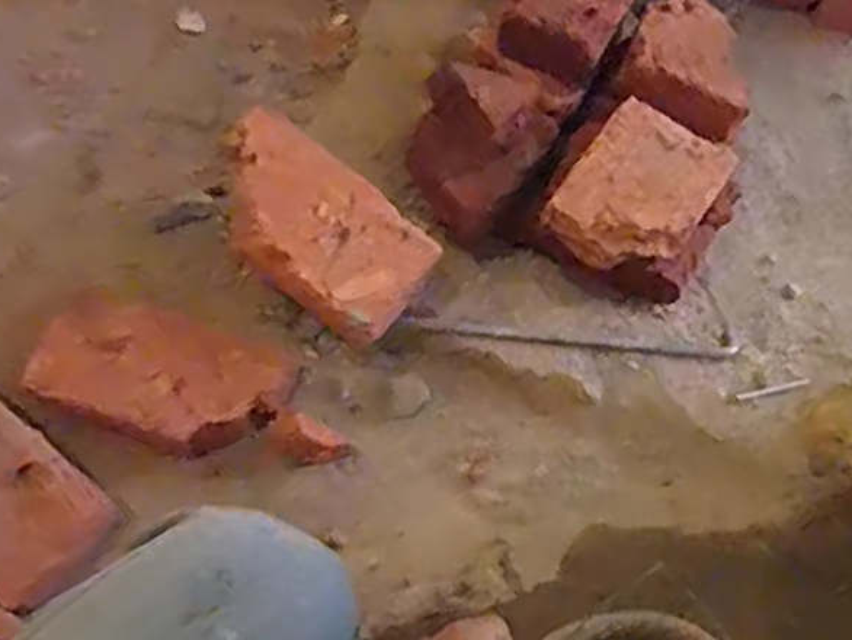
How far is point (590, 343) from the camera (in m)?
0.795
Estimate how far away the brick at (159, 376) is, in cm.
77.3
